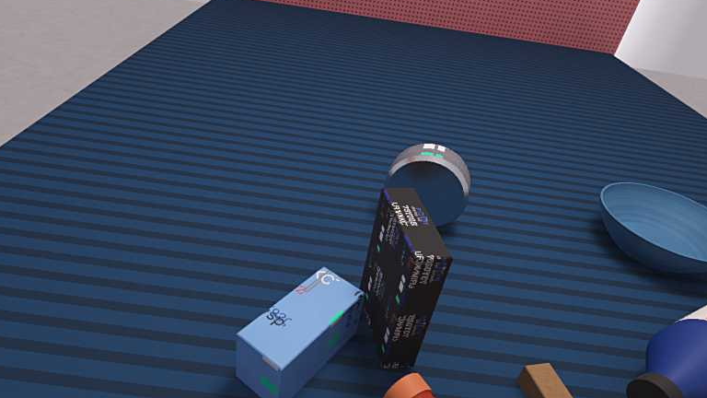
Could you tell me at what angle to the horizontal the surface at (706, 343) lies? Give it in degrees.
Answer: 30°
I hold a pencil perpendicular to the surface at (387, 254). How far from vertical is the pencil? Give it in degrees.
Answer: 90°
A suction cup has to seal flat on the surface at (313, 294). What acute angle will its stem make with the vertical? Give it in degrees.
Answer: 0°
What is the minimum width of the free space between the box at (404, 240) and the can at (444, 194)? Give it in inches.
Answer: 4 in
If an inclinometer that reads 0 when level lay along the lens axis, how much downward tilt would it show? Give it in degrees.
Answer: 33°
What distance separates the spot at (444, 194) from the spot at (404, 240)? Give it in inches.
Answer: 7 in
